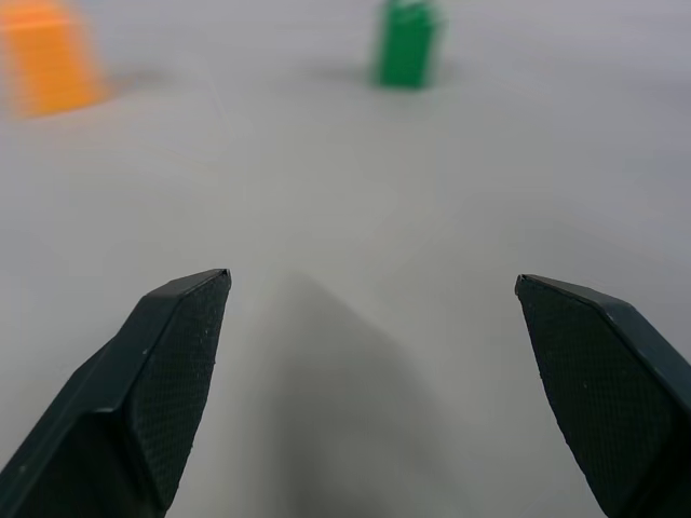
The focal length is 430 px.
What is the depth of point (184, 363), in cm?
7.2
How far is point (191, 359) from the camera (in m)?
0.076
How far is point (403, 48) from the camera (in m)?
0.236
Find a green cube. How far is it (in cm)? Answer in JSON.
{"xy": [411, 27], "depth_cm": 22.9}
